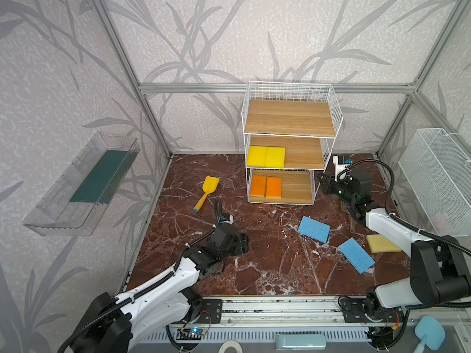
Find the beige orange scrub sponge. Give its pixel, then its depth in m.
(257, 187), 1.060 m
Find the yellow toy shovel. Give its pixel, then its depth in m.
(209, 185), 1.090 m
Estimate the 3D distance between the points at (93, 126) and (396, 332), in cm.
120.4
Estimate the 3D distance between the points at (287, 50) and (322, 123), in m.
0.349
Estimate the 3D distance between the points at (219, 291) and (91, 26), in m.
0.997
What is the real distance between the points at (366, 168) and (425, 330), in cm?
70.1
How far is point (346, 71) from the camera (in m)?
0.939
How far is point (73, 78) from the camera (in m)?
0.664
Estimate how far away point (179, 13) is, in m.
0.773
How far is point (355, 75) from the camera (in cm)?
95.6
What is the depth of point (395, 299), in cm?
57.9
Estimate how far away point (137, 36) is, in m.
0.824
